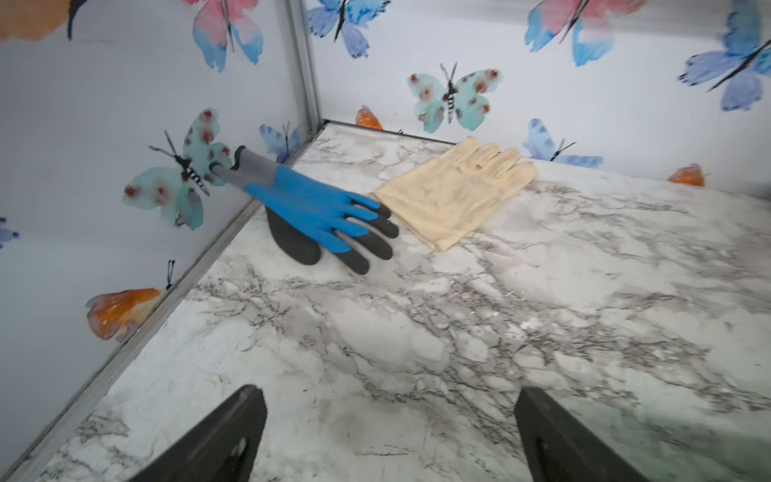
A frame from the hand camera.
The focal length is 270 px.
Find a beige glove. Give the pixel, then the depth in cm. x=454, y=191, 38 cm
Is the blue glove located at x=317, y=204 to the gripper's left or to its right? left
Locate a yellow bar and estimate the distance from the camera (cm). Not visible.
